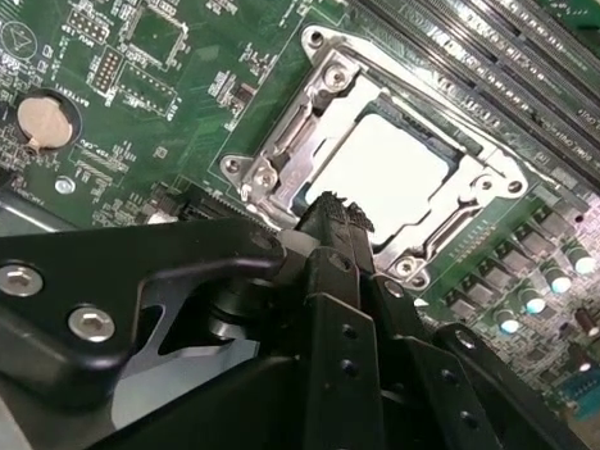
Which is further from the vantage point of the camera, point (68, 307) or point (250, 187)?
point (250, 187)

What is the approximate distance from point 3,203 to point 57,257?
0.499 feet

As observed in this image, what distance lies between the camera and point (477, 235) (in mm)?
208

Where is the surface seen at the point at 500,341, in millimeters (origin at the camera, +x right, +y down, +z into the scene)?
(95, 55, 237)

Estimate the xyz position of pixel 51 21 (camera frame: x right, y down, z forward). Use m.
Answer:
(-0.084, -0.069, 0.175)

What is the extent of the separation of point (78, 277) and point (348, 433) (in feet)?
0.149

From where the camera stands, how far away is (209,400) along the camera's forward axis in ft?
0.234

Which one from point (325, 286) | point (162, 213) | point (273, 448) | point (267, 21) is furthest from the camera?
point (162, 213)

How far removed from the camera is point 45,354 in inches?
2.50

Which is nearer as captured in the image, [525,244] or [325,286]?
[325,286]

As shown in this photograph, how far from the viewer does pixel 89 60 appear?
0.181 m

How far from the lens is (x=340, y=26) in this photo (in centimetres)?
17.2

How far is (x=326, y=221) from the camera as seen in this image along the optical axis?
0.466 feet

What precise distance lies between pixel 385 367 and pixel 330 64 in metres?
0.109

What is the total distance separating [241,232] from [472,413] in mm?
57

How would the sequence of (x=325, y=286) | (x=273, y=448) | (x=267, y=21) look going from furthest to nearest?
(x=267, y=21) → (x=325, y=286) → (x=273, y=448)

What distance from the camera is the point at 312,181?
7.55 inches

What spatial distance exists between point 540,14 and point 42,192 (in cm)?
19.4

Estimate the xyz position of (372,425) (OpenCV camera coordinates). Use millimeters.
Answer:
(10, 29, 71)

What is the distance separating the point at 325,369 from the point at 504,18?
139 millimetres

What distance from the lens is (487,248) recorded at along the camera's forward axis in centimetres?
21.1

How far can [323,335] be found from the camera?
86 mm

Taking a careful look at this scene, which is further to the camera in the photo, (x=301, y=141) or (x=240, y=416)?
(x=301, y=141)
